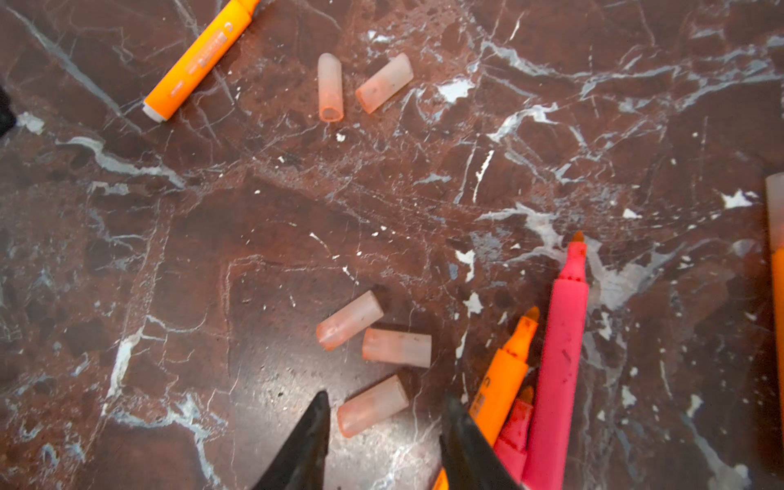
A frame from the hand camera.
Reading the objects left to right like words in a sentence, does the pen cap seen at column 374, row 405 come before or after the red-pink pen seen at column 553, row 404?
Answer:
before
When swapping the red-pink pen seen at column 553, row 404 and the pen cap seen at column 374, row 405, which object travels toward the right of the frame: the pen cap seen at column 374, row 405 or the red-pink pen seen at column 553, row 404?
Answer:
the pen cap
